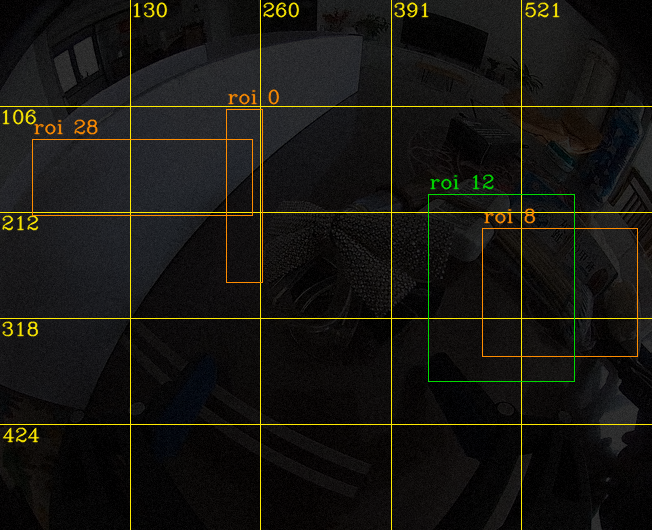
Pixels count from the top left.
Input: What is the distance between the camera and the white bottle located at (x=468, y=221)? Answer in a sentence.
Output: The distance between the lens and the white bottle located at (x=468, y=221) is 129 mm.
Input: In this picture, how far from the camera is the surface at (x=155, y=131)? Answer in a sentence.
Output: Along the camera's viewing axis, the surface at (x=155, y=131) is 85 mm out.
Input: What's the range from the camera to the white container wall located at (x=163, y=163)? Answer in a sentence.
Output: The white container wall located at (x=163, y=163) has a depth from the camera of 101 mm.
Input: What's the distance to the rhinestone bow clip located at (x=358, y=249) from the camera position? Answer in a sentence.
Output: Measured from the camera, the rhinestone bow clip located at (x=358, y=249) is 106 mm away.
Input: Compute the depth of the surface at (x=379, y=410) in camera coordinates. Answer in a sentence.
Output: The surface at (x=379, y=410) is at a depth of 104 mm.
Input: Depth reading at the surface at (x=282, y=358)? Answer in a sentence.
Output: The camera sees the surface at (x=282, y=358) at a depth of 116 mm.
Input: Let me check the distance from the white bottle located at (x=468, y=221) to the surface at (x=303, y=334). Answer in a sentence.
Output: The surface at (x=303, y=334) lies at a distance from the white bottle located at (x=468, y=221) of about 117 mm.
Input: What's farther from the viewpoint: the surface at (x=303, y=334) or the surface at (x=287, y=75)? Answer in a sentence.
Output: Of the pair the surface at (x=303, y=334) and the surface at (x=287, y=75), the one farther out is the surface at (x=287, y=75).
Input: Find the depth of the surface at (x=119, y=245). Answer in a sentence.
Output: The photo places the surface at (x=119, y=245) at a depth of 96 mm.
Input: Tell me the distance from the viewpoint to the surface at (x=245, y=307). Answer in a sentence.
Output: The z-distance from the camera to the surface at (x=245, y=307) is 129 mm.
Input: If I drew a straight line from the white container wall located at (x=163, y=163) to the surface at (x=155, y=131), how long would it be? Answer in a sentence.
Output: From the white container wall located at (x=163, y=163) to the surface at (x=155, y=131) it is 19 mm.
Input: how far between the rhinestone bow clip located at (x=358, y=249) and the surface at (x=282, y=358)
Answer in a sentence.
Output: Taking depth into account, the rhinestone bow clip located at (x=358, y=249) and the surface at (x=282, y=358) are 62 mm apart.
